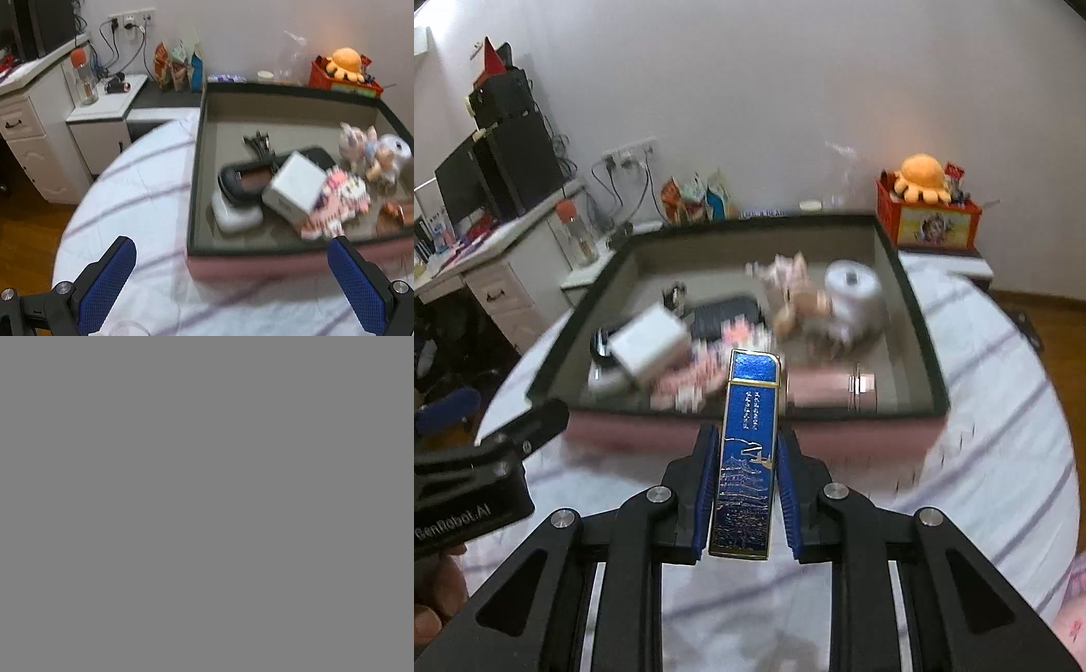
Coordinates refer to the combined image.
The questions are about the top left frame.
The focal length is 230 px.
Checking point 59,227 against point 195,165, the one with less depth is point 195,165.
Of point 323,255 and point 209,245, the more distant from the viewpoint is point 209,245.
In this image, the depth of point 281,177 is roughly 178 millimetres.
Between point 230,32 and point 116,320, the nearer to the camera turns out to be point 116,320.
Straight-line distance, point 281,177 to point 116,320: 180 millimetres.
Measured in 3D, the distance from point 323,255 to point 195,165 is 123 millimetres.
